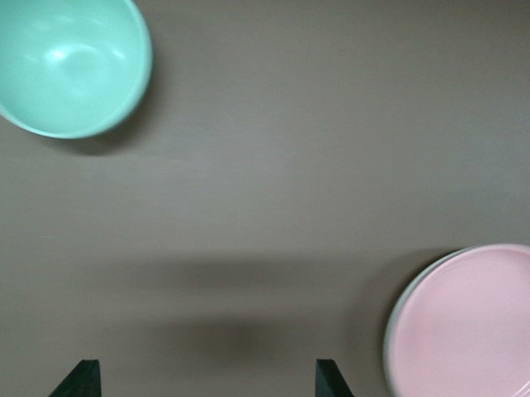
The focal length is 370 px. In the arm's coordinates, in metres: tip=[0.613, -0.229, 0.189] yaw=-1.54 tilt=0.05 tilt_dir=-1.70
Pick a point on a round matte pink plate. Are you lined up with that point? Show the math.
Round matte pink plate: at (457, 343)
Spot straight below the gripper: (212, 274)
Offset right in the image ≈ 0.249 m
Offset up in the image ≈ -0.078 m
Image right, in the arm's axes = (cos(yaw), sin(yaw)) = (cos(-1.54), sin(-1.54)) = (0.031, -1.000)
Image up, in the arm's axes = (-sin(yaw), cos(yaw)) = (1.000, 0.031)
Move = offset right · image right + offset up · image up = 0.249 · (0.031, -1.000) + (-0.078) · (1.000, 0.031) = (-0.070, -0.251) m
Goal = tip + move = (0.613, -0.229) + (-0.070, -0.251) = (0.543, -0.480) m
Distance to move = √((-0.070)² + (-0.251)²) = 0.261 m
Lined up (within 0.02 m)? 0.261 ≥ 0.02, so no
